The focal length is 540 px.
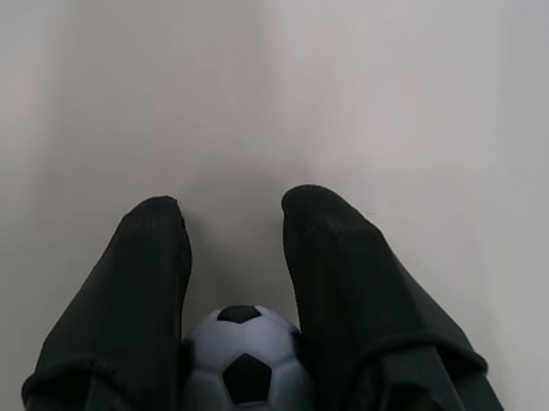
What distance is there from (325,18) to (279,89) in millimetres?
23

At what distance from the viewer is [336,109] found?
0.12 metres

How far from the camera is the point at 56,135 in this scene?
0.11m

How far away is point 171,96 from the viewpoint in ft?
0.37

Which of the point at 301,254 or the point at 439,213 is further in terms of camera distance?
the point at 439,213

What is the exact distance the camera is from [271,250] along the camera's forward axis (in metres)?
0.10

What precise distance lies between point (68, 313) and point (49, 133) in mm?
56

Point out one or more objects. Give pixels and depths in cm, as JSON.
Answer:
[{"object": "soccer ball", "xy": [245, 381], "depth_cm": 7.4}]

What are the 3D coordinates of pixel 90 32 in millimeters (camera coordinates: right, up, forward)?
(-42, 40, 117)

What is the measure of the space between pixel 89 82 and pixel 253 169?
4.1 centimetres

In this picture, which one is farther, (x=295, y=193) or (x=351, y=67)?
(x=351, y=67)

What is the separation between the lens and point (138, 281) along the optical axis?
69 mm

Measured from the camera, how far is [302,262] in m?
0.08

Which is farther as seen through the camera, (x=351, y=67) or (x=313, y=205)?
(x=351, y=67)

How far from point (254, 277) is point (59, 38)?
0.07m

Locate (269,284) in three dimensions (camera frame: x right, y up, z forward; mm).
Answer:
(-1, -15, 102)

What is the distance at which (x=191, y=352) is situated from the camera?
76 millimetres

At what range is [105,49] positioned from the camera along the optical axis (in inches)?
4.57
